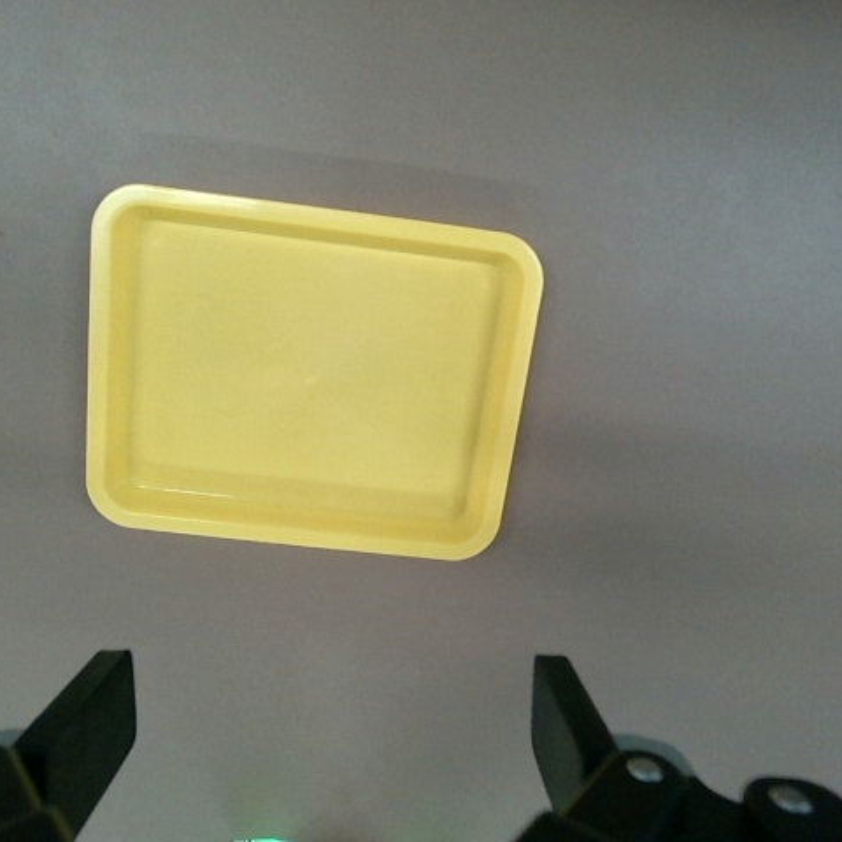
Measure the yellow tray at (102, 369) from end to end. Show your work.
True span ≈ 33.5 cm
Edges: (87, 349), (521, 406)
Span in the image = √((521 - 87)² + (406 - 349)²) = 438 px
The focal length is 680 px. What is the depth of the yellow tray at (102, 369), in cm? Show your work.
Distance from the camera = focal length × true span / span in the image = 680 × 33.5 / 438 = 52.0 cm
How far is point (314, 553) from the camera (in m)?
0.58
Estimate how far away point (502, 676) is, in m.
0.62
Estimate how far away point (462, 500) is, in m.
0.58
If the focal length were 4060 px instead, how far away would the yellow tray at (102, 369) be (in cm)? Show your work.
Distance from the camera = focal length × true span / span in the image = 4060 × 33.5 / 438 = 310.5 cm
